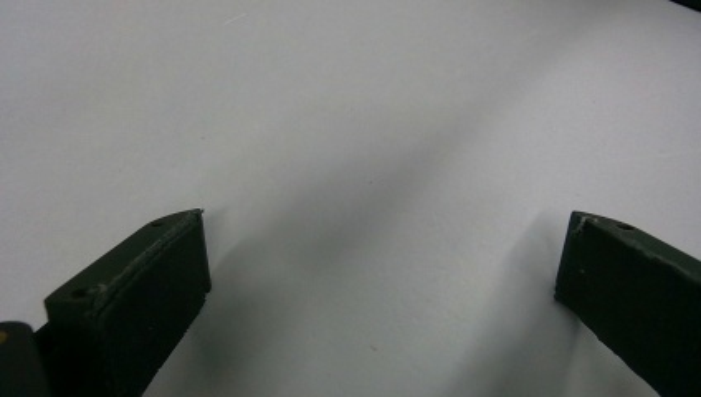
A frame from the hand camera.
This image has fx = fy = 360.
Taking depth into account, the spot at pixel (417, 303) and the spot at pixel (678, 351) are 6 centimetres apart.
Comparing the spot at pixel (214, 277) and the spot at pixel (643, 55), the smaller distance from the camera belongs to the spot at pixel (214, 277).
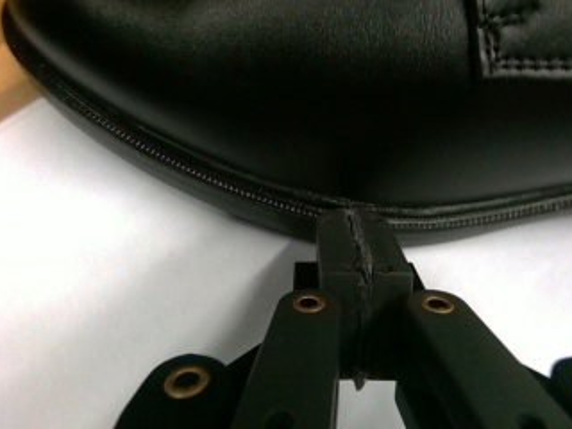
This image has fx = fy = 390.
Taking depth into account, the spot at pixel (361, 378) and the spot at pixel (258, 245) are 5 centimetres apart.
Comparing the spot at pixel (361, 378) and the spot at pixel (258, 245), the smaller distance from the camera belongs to the spot at pixel (361, 378).
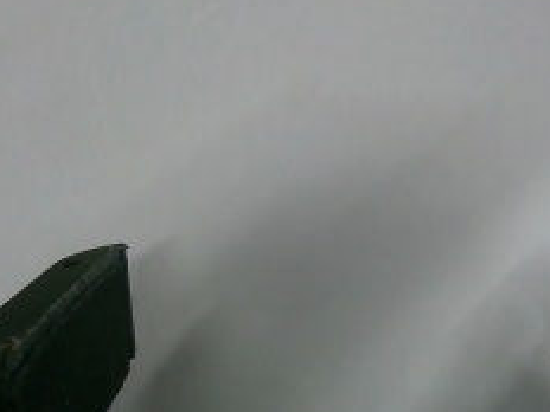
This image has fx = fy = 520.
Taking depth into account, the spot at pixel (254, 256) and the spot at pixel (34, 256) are 6 centimetres apart.
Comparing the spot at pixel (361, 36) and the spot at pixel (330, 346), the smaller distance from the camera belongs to the spot at pixel (330, 346).
